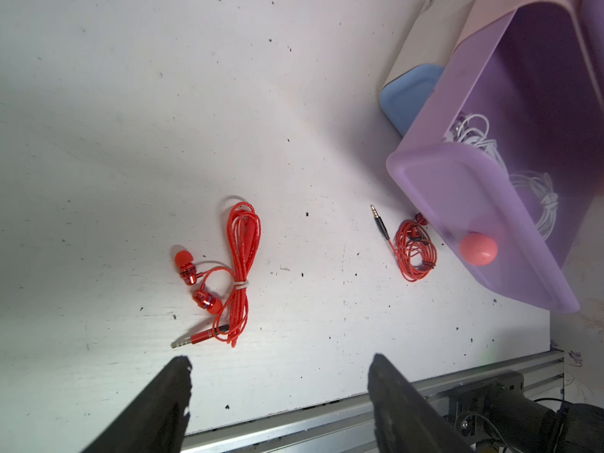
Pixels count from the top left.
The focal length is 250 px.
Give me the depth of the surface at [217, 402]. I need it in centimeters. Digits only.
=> 19.4
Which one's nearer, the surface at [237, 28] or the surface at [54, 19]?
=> surface at [54, 19]
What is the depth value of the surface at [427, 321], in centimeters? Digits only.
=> 34.1
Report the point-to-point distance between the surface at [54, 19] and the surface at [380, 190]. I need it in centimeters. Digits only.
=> 29.7
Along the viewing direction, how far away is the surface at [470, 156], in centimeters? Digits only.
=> 15.6
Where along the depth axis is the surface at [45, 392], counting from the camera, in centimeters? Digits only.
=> 13.9
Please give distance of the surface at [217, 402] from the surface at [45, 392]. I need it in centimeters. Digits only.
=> 10.8
